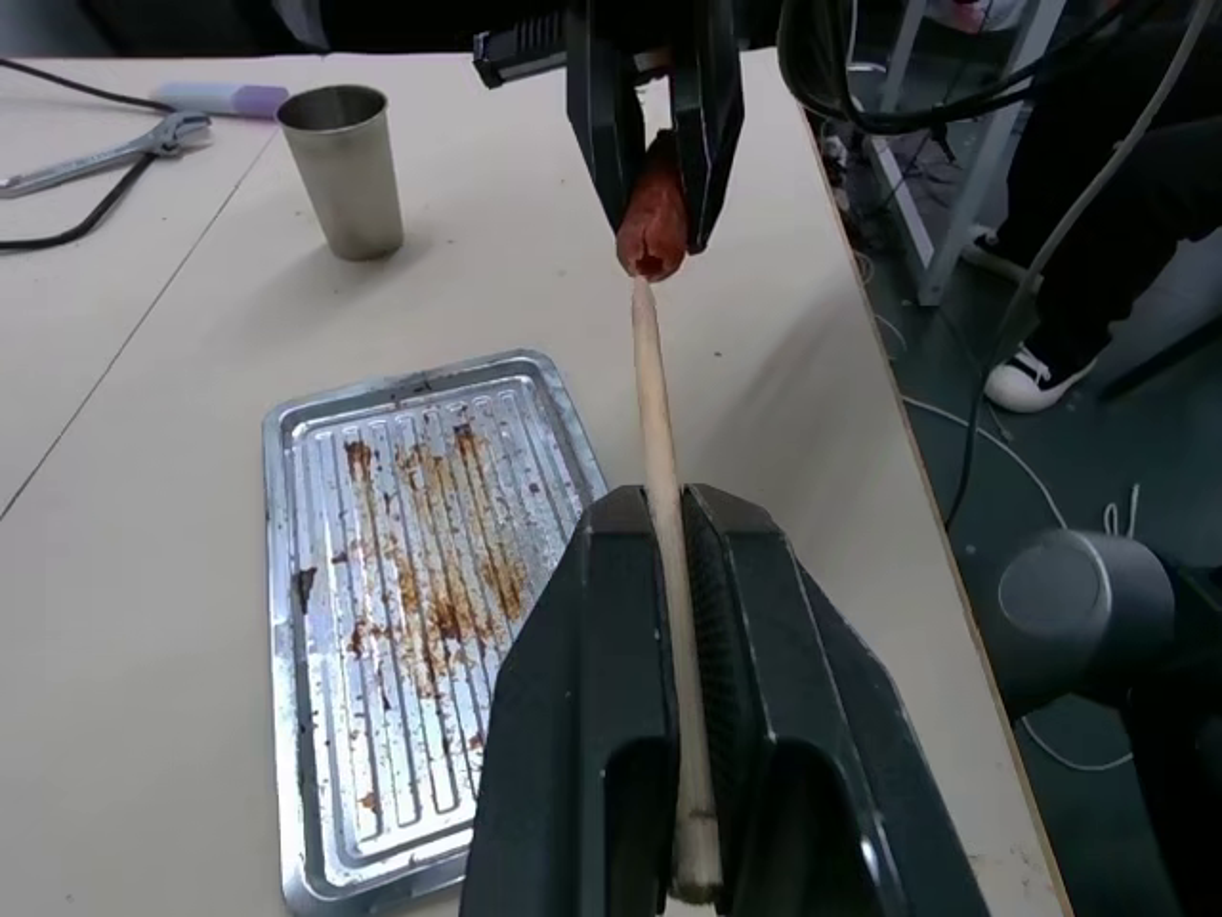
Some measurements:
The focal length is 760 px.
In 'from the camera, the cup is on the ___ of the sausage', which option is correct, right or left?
Left.
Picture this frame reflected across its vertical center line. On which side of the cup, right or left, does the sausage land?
Left.
